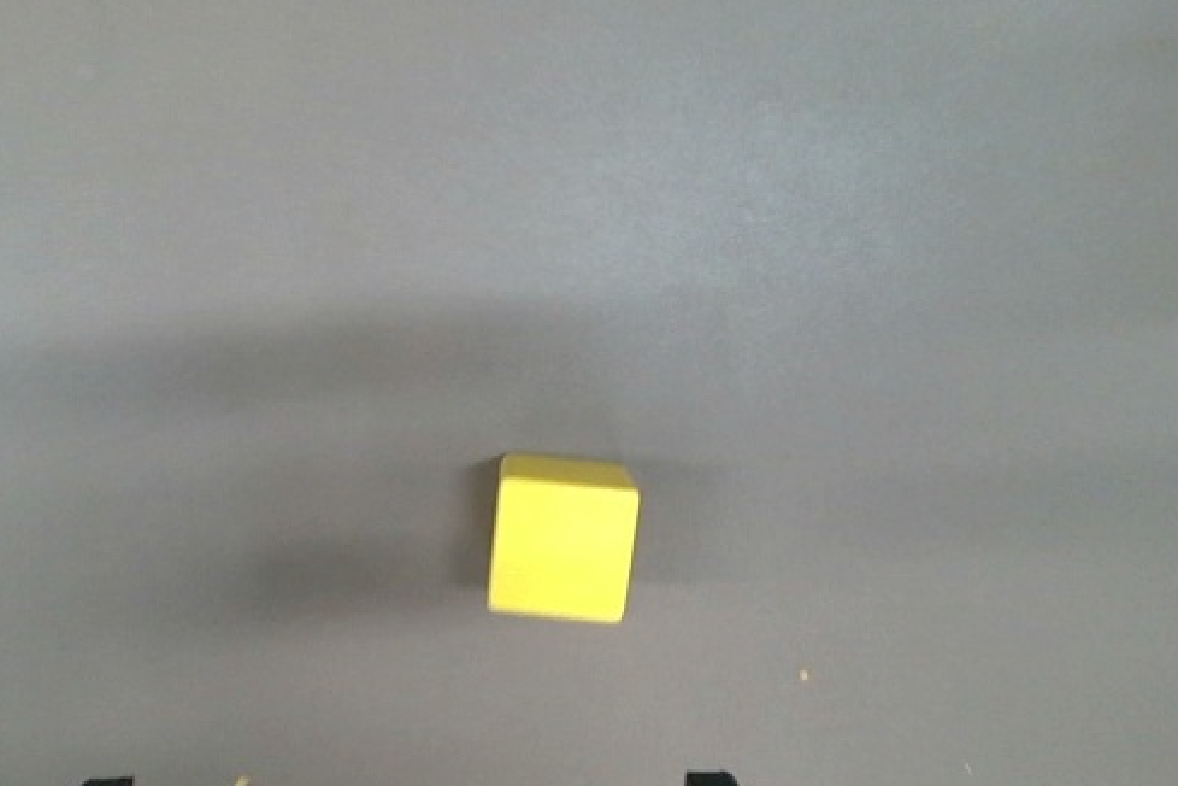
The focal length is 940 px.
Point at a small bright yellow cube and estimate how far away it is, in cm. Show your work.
Pixel: (567, 519)
Edge pixels: (494, 531), (633, 545)
Size in the image = sqrt((633 - 494)^2 + (545 - 531)^2) = 140 px
Actual size: about 4.9 cm
Depth = focal length * actual size / size in the image = 940 * 4.9 / 140 = 32.9 cm
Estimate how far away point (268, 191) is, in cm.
35.7
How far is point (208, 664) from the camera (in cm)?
39.7
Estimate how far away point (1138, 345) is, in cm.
35.1
